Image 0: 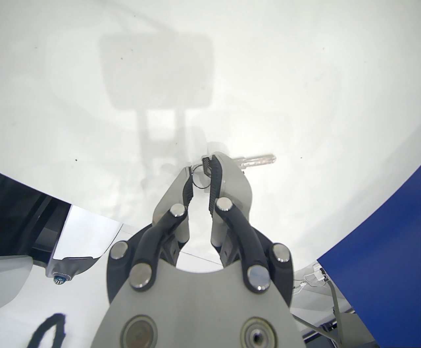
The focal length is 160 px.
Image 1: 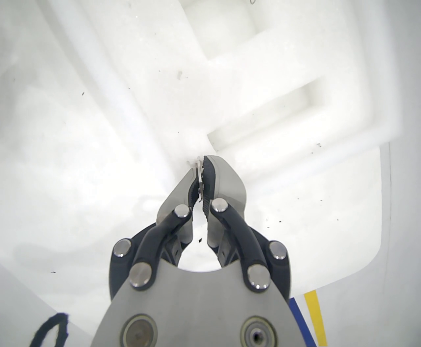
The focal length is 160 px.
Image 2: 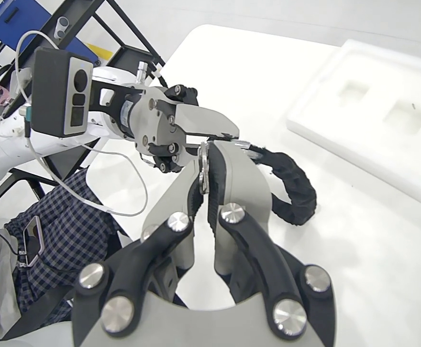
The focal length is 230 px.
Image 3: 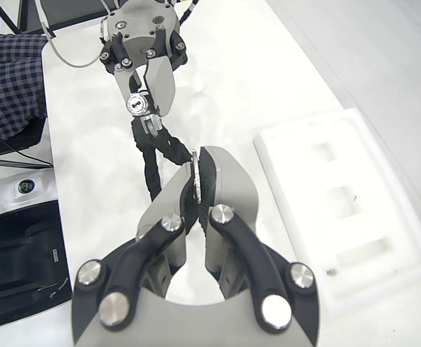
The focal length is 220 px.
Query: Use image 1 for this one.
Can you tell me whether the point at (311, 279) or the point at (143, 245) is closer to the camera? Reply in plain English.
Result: Looking at the point at (311, 279) and the point at (143, 245), the camera sits closer to the point at (143, 245).
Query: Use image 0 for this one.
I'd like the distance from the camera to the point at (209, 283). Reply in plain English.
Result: The estimated depth of the point at (209, 283) from the camera is 56 millimeters.
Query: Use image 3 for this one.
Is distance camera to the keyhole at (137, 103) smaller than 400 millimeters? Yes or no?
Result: yes
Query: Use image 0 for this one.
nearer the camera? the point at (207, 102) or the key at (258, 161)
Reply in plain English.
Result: The nearer to the camera, of the point at (207, 102) and the key at (258, 161), is the point at (207, 102).
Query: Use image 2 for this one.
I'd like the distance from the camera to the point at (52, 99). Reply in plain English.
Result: The camera sees the point at (52, 99) at a depth of 182 millimeters.
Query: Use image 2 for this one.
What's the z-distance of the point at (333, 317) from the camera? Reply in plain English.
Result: Looking through the camera, the point at (333, 317) is about 64 millimeters away.
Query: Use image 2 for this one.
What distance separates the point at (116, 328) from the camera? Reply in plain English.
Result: Along the camera's viewing axis, the point at (116, 328) is 56 millimeters out.
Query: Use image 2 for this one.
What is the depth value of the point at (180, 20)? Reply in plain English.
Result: Seen from the camera, the point at (180, 20) lies at a depth of 1851 millimeters.
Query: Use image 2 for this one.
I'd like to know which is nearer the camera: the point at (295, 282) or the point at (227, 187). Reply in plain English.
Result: Between the point at (295, 282) and the point at (227, 187), the one that comes first in depth is the point at (295, 282).
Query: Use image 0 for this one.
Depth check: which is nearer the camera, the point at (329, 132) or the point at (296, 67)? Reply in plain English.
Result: Comparing the point at (329, 132) and the point at (296, 67), the smaller distance from the camera belongs to the point at (296, 67).
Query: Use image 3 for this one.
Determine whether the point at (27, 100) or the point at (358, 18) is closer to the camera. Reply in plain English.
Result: Measured from the camera, the closer of the point at (27, 100) and the point at (358, 18) is the point at (27, 100).
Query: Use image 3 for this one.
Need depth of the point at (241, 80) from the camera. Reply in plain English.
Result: The point at (241, 80) sits 471 millimeters from the camera.
